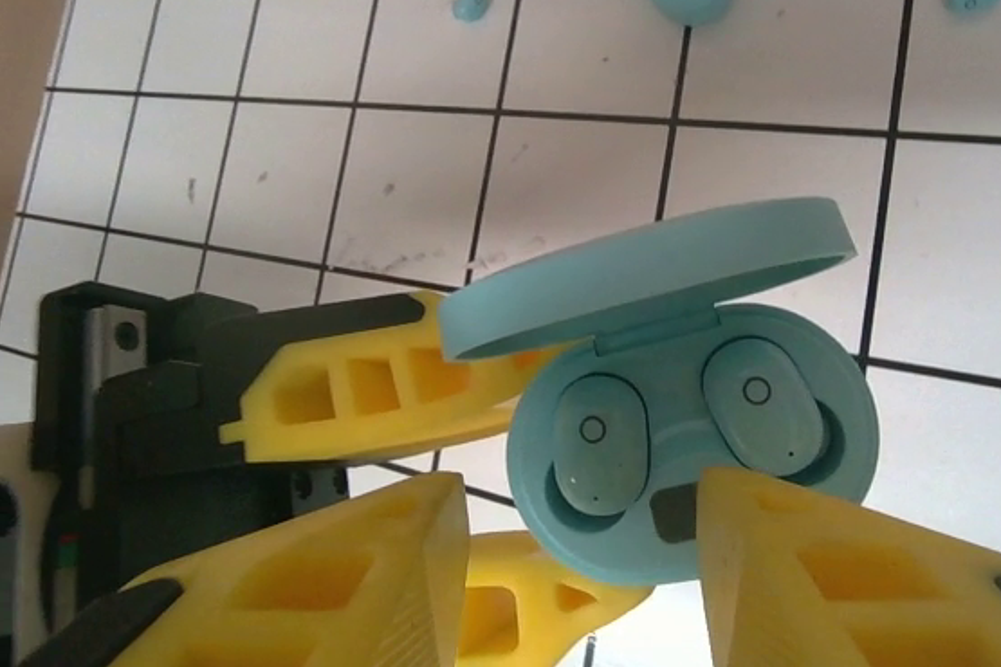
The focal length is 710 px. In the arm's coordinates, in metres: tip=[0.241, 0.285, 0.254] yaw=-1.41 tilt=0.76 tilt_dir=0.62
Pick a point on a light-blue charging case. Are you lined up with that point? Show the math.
Light-blue charging case: pixel (671, 384)
Where the gripper would land if lowered straight down: (621, 490)
Error right in the image ≈ 0.007 m
Error up in the image ≈ 0.015 m
Image right, in the arm's axes = (cos(yaw), sin(yaw)) = (cos(-1.41), sin(-1.41)) = (0.160, -0.987)
Image up, in the arm's axes = (-sin(yaw), cos(yaw)) = (0.987, 0.160)
Move = error right · image right + error up · image up = 0.007 · (0.160, -0.987) + 0.015 · (0.987, 0.160) = (0.016, -0.005) m
New position = tip + move = (0.241, 0.285) + (0.016, -0.005) = (0.257, 0.280) m
Length of the move = √(0.016² + (-0.005)²) = 0.017 m
Lined up (within 0.02 m)? 0.017 < 0.02, so yes
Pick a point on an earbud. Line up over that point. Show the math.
Earbud: pixel (599, 417)
Where the gripper would land if lowered straight down: (621, 490)
Error right in the image ≈ -0.003 m
Error up in the image ≈ 0.011 m
Image right, in the arm's axes = (cos(yaw), sin(yaw)) = (cos(-1.41), sin(-1.41)) = (0.160, -0.987)
Image up, in the arm's axes = (-sin(yaw), cos(yaw)) = (0.987, 0.160)
Move = error right · image right + error up · image up = -0.003 · (0.160, -0.987) + 0.011 · (0.987, 0.160) = (0.010, 0.005) m
New position = tip + move = (0.241, 0.285) + (0.010, 0.005) = (0.251, 0.290) m
Length of the move = √(0.010² + 0.005²) = 0.011 m
Lined up before moving (within 0.02 m)? 0.011 < 0.02, so yes
